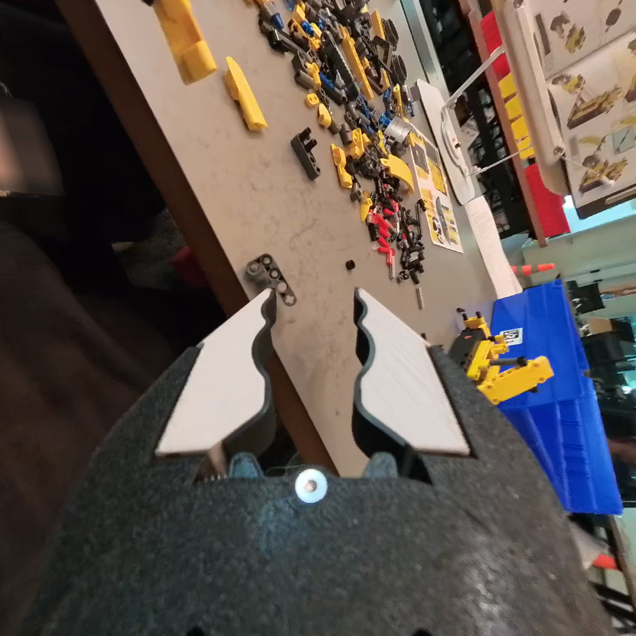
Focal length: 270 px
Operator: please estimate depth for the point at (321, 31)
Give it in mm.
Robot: about 255 mm
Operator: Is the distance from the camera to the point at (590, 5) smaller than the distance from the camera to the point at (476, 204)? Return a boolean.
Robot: true
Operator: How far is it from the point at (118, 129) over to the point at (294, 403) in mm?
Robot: about 268 mm
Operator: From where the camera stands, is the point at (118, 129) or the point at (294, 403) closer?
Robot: the point at (294, 403)
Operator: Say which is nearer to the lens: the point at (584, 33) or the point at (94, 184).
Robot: the point at (94, 184)
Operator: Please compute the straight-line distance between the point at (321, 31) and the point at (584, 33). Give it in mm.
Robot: about 351 mm
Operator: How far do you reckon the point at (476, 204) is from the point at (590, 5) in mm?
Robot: about 295 mm
